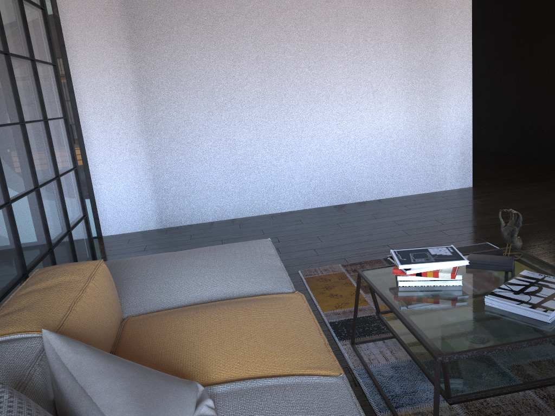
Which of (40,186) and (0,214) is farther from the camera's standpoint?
(40,186)

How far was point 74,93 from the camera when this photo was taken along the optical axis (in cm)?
447

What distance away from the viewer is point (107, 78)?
4475mm

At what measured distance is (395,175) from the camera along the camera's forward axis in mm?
5110

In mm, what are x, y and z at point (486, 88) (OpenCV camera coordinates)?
(3199, -1878, 7360)

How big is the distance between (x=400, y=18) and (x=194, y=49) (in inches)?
80.3

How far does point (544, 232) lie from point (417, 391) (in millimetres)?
2303

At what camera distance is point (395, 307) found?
5.79ft

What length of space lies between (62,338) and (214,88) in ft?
12.2

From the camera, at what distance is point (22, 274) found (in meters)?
2.44

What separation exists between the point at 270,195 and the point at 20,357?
383 centimetres

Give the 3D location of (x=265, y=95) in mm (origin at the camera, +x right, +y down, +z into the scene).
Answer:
(-120, -1141, 4722)

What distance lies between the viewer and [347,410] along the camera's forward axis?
1.29 meters

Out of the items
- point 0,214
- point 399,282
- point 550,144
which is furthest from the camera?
point 550,144

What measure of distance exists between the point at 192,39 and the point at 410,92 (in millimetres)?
2238

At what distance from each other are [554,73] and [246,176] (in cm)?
408

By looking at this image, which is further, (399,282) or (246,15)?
(246,15)

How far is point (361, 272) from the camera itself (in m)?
2.12

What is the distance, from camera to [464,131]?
5.12 m

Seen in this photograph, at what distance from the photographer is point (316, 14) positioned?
4625mm

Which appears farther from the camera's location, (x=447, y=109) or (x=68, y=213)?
(x=447, y=109)

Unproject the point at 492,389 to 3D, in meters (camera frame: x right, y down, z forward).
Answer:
(0.69, 0.57, 1.55)

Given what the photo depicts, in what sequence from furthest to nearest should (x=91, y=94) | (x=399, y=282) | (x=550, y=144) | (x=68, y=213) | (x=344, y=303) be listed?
(x=550, y=144)
(x=91, y=94)
(x=68, y=213)
(x=344, y=303)
(x=399, y=282)
